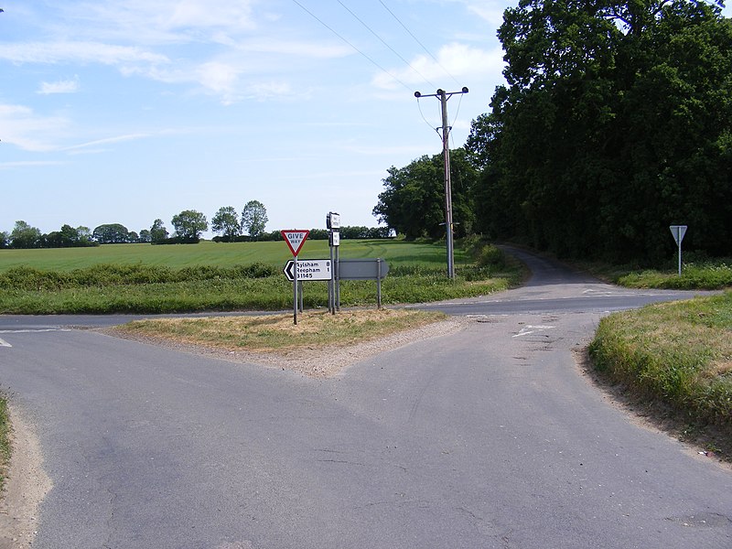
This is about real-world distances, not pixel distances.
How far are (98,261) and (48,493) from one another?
6013cm

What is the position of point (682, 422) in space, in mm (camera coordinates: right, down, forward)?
(3650, 1706, 7887)

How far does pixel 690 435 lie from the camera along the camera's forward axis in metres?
7.44

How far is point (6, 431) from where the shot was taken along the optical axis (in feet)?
25.4

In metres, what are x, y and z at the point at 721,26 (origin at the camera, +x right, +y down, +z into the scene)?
(18.99, -13.22, 36.50)

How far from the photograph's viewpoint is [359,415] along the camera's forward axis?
27.8 feet

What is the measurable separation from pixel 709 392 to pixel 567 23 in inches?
1368

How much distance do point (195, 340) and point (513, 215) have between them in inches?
2407

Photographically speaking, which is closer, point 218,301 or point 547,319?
point 547,319

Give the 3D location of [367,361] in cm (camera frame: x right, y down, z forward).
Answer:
(3, 165, 1291)

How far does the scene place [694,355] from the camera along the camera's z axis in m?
9.23

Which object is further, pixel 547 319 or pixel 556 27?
pixel 556 27

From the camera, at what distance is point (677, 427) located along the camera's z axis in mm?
7801

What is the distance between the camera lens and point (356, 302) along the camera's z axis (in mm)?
27891

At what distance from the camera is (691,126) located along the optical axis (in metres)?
34.5

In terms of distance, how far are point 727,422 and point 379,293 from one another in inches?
595

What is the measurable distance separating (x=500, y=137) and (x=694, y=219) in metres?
17.5

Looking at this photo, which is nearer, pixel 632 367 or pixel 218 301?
pixel 632 367

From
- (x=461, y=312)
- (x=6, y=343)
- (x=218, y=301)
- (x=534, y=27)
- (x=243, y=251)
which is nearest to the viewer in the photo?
(x=6, y=343)

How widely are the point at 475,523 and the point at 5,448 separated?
4.94 metres

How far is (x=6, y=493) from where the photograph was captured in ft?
19.3

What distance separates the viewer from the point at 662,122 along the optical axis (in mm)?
35438

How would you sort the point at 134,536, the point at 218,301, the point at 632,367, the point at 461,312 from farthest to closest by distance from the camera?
the point at 218,301, the point at 461,312, the point at 632,367, the point at 134,536
